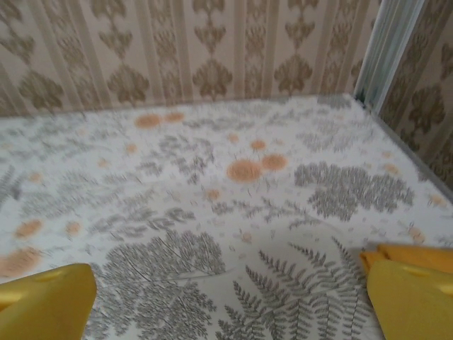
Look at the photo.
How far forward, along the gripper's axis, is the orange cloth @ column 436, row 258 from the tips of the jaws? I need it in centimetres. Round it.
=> 10 cm forward.
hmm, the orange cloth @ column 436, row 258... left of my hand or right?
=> That's right.
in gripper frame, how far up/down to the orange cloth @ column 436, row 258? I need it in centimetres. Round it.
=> It's 8 cm down.
